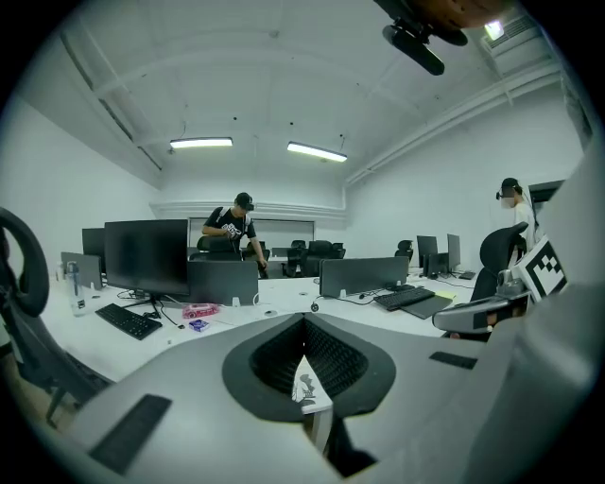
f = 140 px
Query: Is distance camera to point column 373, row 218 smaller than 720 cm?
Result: yes
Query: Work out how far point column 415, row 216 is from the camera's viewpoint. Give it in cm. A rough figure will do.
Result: Approximately 212 cm.
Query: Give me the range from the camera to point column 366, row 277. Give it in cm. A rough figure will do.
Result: It's about 93 cm away.
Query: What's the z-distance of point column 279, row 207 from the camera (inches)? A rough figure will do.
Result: It's about 134 in away.
